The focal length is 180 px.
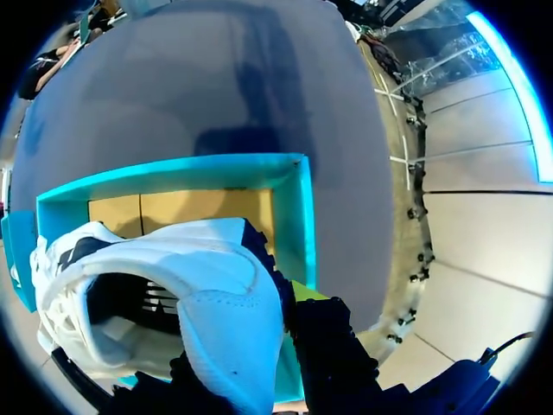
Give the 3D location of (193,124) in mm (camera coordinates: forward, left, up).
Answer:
(245, 128, 138)

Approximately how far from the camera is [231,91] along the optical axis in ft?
0.82

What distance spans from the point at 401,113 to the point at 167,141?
70.48 inches

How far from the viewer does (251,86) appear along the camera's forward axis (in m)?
0.26

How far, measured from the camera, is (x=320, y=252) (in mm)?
285

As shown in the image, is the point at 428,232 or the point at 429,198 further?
the point at 428,232

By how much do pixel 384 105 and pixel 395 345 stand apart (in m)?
2.48

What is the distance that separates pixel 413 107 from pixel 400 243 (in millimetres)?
1359

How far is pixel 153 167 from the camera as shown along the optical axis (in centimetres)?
11.3

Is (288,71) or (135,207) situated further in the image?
(288,71)

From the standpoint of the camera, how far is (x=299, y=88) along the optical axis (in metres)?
0.27

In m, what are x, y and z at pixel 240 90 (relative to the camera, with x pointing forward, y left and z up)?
(0.253, 0.057, 0.202)

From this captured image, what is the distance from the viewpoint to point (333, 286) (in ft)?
0.96

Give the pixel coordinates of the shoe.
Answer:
[199,295]

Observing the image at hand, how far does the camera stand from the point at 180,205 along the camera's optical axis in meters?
0.24

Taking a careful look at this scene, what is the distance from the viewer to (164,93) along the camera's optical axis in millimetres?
231

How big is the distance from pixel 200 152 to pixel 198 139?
0.02 metres

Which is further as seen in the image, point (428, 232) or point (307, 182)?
point (428, 232)
